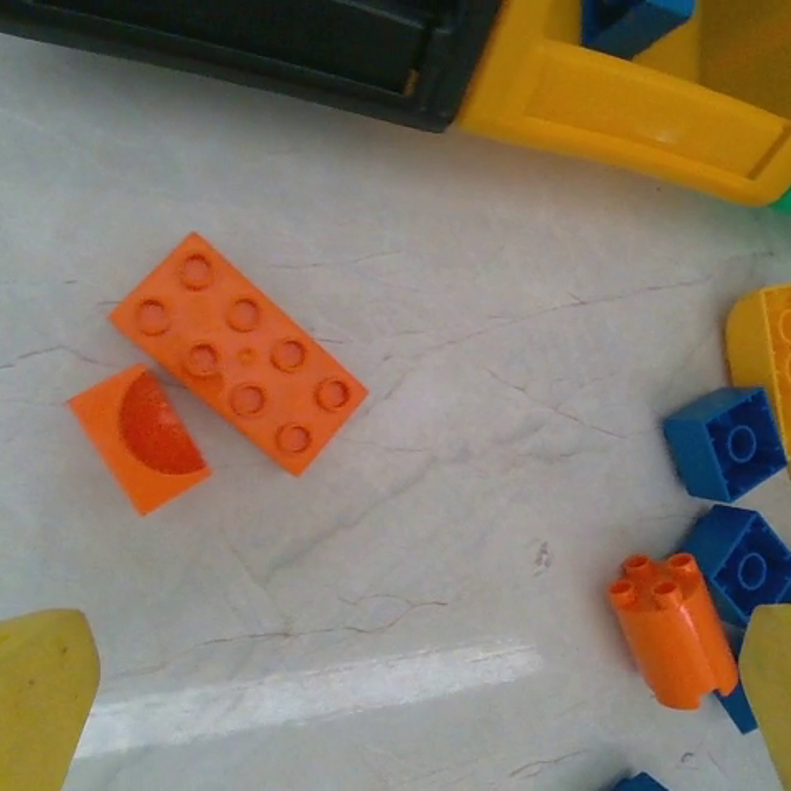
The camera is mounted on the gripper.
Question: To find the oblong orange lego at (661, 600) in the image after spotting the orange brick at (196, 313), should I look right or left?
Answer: Right.

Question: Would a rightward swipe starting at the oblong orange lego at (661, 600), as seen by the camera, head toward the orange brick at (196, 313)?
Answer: No.

